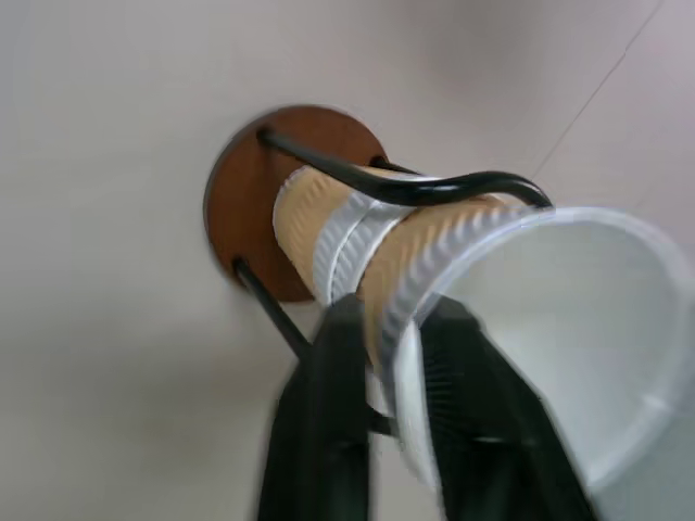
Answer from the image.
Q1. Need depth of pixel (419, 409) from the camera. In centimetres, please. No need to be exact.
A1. Approximately 9 centimetres.

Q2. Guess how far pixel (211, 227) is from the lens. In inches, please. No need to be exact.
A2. Approximately 8 inches.

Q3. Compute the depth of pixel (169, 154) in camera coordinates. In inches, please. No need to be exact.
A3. Approximately 7 inches.

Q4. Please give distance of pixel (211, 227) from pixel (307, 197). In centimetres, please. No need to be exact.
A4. Approximately 6 centimetres.

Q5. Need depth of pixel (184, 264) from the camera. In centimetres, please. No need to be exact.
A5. Approximately 21 centimetres.

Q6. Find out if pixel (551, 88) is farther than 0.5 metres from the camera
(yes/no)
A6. No.

